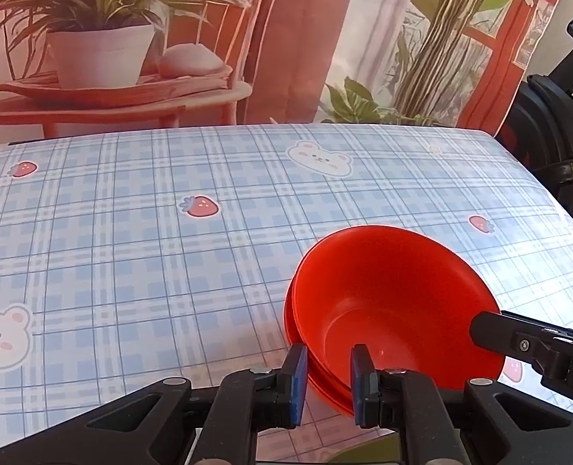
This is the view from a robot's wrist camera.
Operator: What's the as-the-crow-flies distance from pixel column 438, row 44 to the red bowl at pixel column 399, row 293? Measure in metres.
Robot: roughly 0.512 metres
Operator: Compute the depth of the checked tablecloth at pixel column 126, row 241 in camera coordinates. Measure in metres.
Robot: roughly 0.270 metres
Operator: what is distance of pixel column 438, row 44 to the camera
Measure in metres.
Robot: roughly 0.551 metres
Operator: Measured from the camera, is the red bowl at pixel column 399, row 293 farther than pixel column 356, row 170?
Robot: no
